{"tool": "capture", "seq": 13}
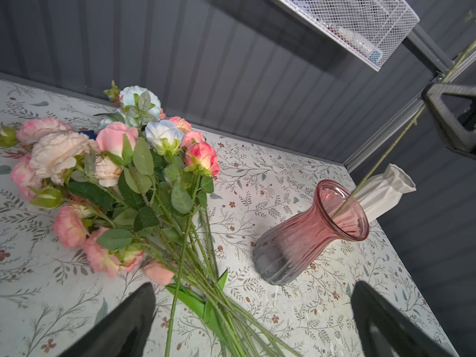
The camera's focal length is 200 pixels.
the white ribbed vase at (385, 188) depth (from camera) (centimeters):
42
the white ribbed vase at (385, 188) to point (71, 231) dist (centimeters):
56
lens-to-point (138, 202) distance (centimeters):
31
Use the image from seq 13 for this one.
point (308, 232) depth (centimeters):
31
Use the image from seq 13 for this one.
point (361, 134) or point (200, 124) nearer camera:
point (200, 124)
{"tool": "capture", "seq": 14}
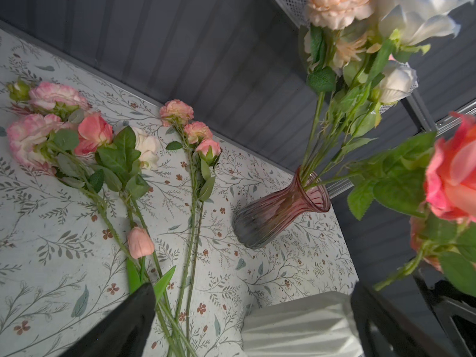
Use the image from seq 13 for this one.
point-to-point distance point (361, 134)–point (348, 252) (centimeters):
48
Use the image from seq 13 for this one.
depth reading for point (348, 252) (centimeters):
56
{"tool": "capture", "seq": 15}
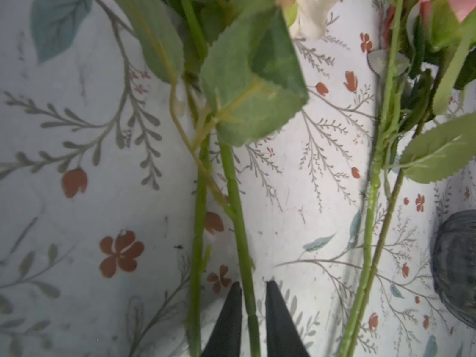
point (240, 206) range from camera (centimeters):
10
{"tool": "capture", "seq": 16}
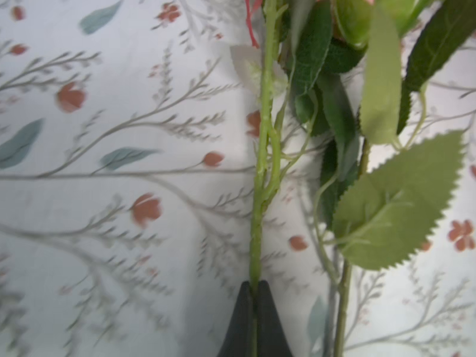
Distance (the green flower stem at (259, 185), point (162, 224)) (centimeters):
5
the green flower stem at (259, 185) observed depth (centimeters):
10
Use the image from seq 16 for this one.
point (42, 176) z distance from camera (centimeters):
11
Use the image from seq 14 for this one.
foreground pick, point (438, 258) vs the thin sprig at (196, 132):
point (438, 258)
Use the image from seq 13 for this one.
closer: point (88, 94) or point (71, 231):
point (71, 231)
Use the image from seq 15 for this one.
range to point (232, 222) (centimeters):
10
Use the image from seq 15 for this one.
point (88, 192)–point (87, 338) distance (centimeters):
5
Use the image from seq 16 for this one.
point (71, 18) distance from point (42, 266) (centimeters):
13
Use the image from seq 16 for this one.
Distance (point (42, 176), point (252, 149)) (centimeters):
11
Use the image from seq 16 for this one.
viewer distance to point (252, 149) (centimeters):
11
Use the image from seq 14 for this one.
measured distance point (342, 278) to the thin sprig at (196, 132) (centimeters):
64
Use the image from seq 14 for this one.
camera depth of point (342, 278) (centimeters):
66
